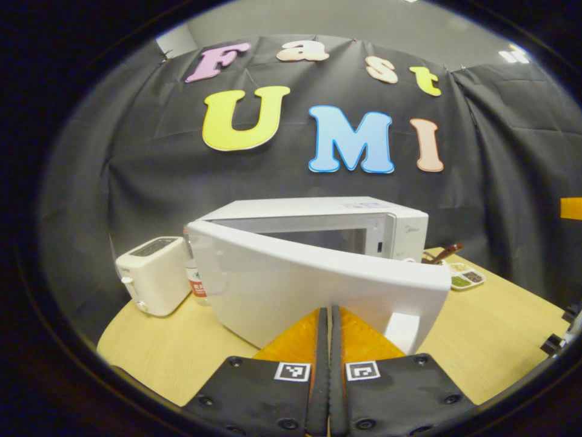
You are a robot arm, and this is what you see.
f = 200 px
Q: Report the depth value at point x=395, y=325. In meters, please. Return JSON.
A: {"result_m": 0.103}
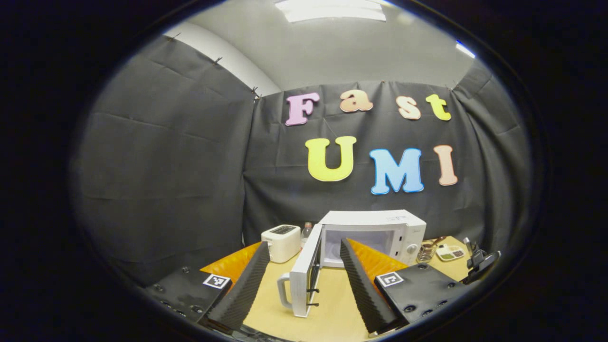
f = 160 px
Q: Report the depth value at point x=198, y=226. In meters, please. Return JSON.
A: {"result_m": 0.702}
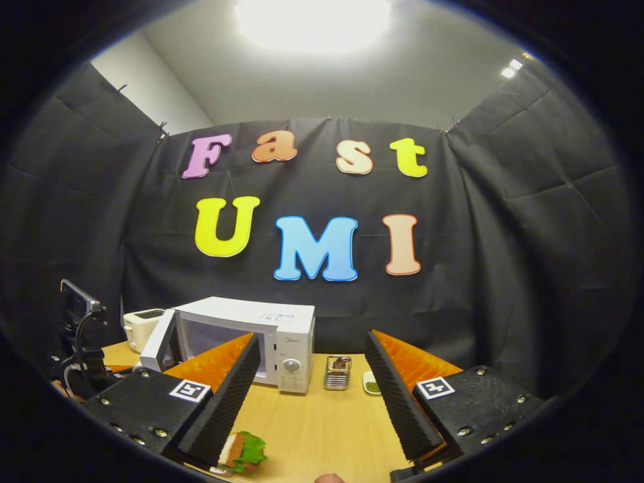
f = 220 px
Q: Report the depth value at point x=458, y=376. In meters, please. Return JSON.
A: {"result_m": 0.066}
